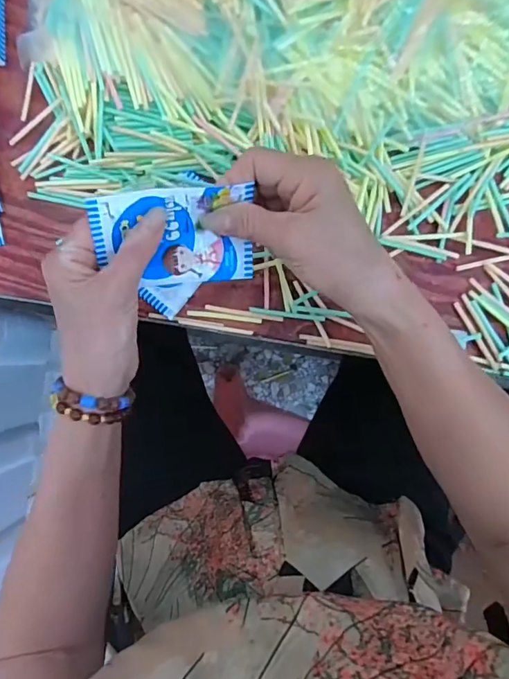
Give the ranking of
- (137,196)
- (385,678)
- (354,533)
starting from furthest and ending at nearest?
1. (354,533)
2. (137,196)
3. (385,678)

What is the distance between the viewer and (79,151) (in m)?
0.386

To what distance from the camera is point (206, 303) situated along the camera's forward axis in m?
0.395

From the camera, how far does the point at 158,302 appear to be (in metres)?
0.382

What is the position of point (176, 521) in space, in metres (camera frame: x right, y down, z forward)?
(-0.079, 0.183, 0.441)

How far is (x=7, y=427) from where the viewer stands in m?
0.475

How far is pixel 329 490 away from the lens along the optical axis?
451 millimetres

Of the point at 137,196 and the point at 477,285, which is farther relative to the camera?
the point at 477,285

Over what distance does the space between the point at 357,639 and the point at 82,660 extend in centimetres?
19.8

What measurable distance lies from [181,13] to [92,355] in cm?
26.1

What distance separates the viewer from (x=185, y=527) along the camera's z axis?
429 millimetres

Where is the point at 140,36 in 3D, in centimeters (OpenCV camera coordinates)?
(-8.5, -22.1, 35.2)

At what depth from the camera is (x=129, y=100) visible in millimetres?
361

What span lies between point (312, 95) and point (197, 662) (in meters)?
0.387

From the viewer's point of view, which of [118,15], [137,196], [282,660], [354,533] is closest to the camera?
[282,660]

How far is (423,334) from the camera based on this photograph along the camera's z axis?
0.289 metres

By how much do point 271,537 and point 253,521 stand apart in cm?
2.3

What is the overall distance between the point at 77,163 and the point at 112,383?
0.202 m

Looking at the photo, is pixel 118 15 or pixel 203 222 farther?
pixel 118 15

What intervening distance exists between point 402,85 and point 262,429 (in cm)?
39.1

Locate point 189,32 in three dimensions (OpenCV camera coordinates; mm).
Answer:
(-50, -223, 355)

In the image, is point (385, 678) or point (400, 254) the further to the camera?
point (400, 254)

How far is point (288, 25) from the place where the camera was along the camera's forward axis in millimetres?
353
